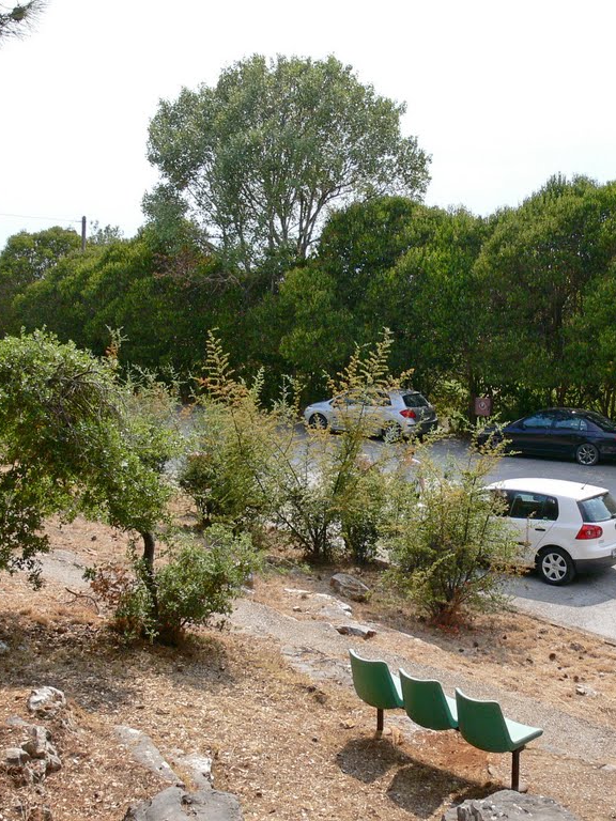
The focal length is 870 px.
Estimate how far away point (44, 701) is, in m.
5.598
